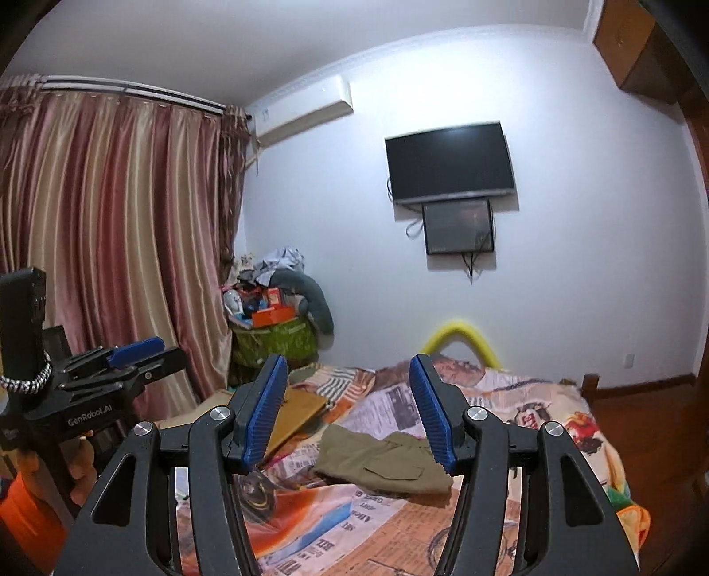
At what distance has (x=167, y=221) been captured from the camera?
4.921ft

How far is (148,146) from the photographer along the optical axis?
128.2 centimetres

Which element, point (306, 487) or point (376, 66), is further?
point (376, 66)

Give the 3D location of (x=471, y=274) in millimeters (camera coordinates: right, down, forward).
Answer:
(732, -117, 1478)

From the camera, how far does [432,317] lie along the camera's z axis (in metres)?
1.630

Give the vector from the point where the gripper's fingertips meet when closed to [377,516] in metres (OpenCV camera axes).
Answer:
(0.055, 0.360, 0.235)

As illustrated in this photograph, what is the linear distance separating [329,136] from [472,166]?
40.80 inches

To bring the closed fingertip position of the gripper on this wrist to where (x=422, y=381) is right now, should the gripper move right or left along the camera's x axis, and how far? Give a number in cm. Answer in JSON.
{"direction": "right", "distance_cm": 2.9}

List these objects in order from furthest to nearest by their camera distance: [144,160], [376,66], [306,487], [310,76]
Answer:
[310,76] → [376,66] → [144,160] → [306,487]

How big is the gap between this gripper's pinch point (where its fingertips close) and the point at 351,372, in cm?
115.1

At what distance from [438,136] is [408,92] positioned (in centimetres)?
43.9

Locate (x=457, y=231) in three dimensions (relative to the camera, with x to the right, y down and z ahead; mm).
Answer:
(625, -353, 1414)

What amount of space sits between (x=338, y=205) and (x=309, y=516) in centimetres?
175.4

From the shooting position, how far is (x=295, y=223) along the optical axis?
6.552 ft

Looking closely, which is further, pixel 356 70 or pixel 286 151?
pixel 286 151

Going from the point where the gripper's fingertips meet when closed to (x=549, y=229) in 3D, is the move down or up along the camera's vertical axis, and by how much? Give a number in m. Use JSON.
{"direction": "up", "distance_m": 0.405}

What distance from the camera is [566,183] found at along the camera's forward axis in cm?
110.0

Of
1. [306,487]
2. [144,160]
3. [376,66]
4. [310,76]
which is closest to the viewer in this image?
[306,487]

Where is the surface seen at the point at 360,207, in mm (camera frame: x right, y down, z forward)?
(92, -569, 1737)

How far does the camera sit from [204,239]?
1.766 meters

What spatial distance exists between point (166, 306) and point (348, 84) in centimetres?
199.0

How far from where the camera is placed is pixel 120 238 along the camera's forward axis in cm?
118.7

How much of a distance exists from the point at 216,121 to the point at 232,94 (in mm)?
279

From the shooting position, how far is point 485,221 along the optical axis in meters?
1.330

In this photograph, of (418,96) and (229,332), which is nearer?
(418,96)

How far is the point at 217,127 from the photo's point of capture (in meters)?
1.852

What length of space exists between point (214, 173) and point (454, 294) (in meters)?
1.992
